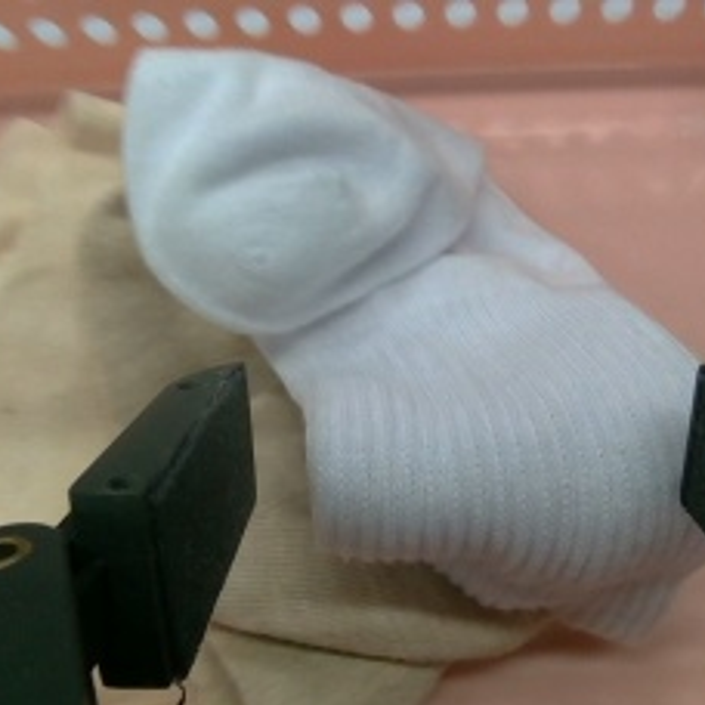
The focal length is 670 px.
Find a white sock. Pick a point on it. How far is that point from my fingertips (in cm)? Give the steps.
Where the fingertips would meet: pixel (468, 410), depth: about 11.2 cm
White sock: pixel (443, 354), depth: about 12.6 cm
Ahead = object depth - fingertip depth = 12.6 - 11.2 = 1.4 cm
Right of the fingertips: about -0.4 cm
Down from the fingertips: about -1.0 cm
Distance = sqrt(ahead^2 + right^2 + down^2) = sqrt(1.4^2 + (-0.4)^2 + (-1.0)^2) = 1.8 cm
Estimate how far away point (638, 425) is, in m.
0.096
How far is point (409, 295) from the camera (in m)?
0.139
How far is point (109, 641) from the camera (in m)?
0.068
